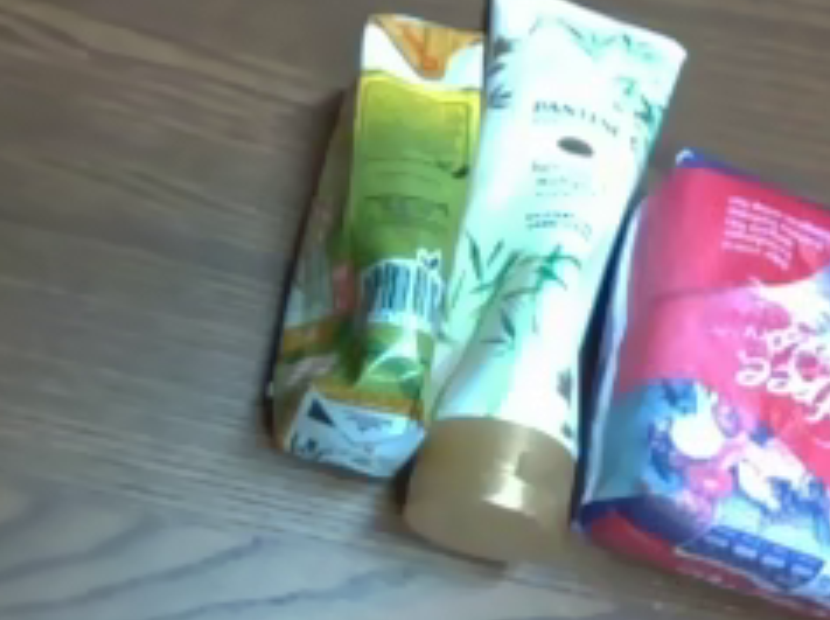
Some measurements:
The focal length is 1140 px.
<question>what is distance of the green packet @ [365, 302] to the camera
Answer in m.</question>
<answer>0.311 m</answer>
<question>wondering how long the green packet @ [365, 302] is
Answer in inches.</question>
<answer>5.5 in</answer>
